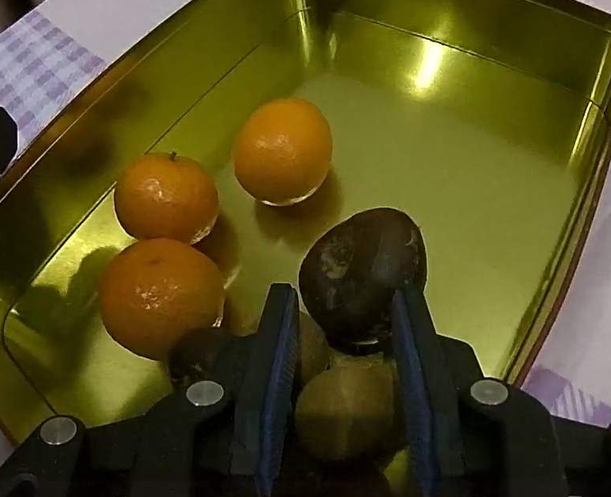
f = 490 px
Taking depth into account, what's the distance between pixel x=115, y=17 and the small brown fruit located at x=348, y=410?

Around 29.2 cm.

Tell me the distance from the camera to pixel x=438, y=356.

Around 9.1 cm.

What's the spatial distance between pixel x=36, y=145 and pixel x=270, y=12?

Around 13.5 cm.

Which of the two, the small brown fruit located at x=348, y=410 or pixel x=153, y=293, is further from the camera?

Pixel x=153, y=293.

Work out how far pixel x=36, y=145 is from the camera's viewpoint.

Around 16.1 cm.

whether pixel x=270, y=12 is farther from the viewer than pixel x=566, y=378

Yes.

What distance separates pixel x=115, y=17 from the camera?

Around 28.2 cm.

